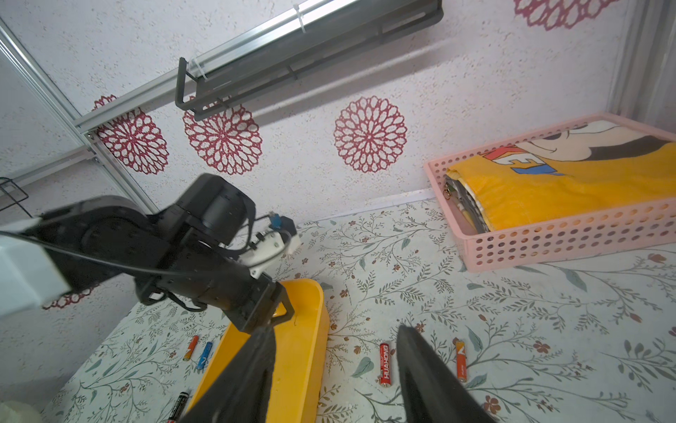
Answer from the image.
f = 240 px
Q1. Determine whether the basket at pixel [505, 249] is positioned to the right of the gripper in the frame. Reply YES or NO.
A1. YES

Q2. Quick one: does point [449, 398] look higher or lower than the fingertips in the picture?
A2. In the picture, point [449, 398] appears lower than the fingertips.

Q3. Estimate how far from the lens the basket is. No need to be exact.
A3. It's 14 in away.

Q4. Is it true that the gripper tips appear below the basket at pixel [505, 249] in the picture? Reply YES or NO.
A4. YES.

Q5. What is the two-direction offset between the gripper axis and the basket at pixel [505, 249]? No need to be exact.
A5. Go 10 in right and 5 in down.

